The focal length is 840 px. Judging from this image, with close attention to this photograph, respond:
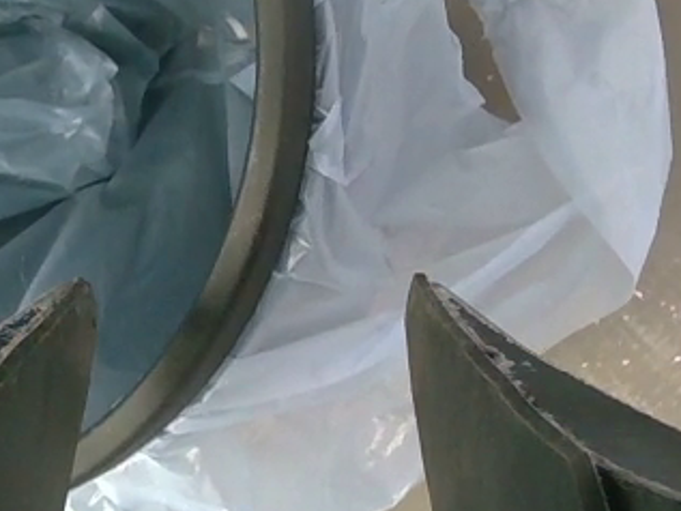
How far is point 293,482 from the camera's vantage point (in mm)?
193

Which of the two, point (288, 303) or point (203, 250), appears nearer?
point (288, 303)

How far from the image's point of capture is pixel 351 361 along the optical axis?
18.2 cm

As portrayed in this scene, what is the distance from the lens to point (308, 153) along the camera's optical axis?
157 mm

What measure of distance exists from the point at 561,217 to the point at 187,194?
0.15m

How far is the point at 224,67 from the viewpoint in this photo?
38.1 centimetres

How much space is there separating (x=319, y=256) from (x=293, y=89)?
3.3cm

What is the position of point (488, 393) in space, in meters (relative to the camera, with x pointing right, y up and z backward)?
(0.017, -0.016, -0.101)

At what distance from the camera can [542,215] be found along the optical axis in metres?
0.22

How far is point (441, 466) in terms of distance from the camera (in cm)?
12.6

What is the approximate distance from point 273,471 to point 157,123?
0.666 feet

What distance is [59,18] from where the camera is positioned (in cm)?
32.0

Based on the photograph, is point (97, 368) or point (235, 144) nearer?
point (97, 368)

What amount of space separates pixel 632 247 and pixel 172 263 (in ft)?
0.50

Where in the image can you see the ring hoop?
(278, 48)

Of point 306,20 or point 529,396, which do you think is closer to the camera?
point 529,396

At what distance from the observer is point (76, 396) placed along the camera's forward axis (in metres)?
0.13

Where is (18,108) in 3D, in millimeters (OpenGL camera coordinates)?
(-114, 52, -285)

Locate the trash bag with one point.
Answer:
(529, 91)
